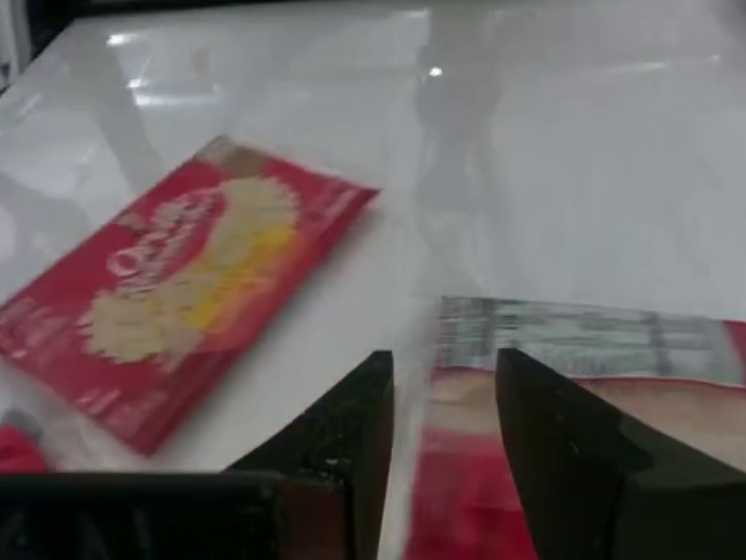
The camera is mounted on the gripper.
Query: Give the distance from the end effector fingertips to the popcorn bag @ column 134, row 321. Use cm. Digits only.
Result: 15.0
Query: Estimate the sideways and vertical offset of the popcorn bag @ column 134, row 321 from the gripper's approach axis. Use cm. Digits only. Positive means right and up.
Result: [-11.6, -3.1]
